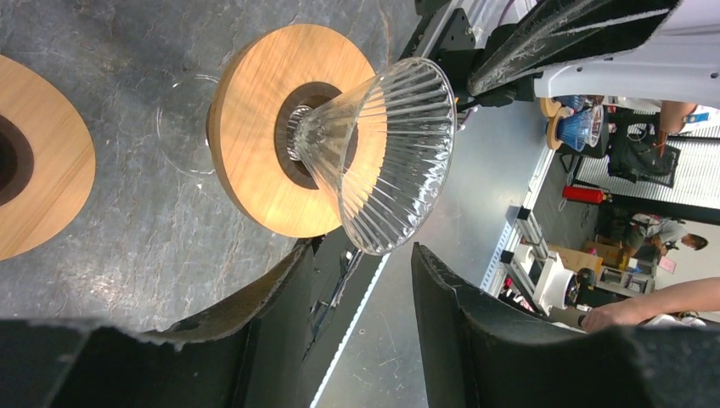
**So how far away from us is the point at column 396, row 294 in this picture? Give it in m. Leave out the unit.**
0.555

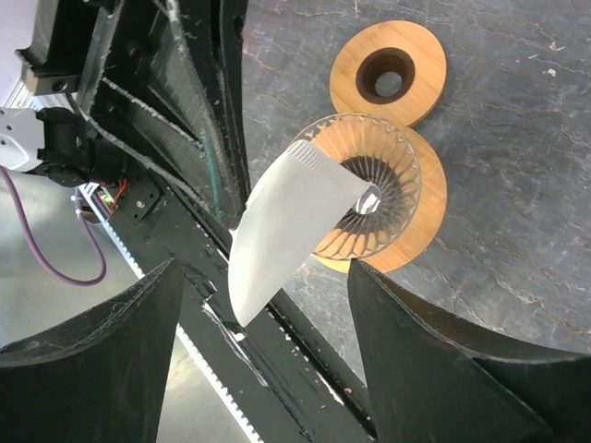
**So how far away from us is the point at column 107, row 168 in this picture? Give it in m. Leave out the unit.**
0.543

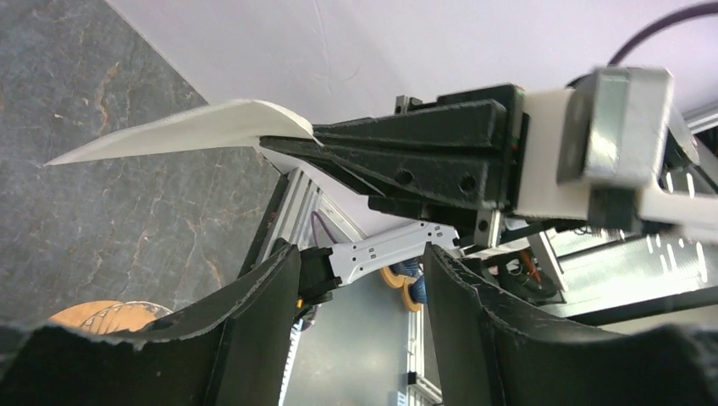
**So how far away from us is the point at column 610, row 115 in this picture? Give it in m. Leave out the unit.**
0.126

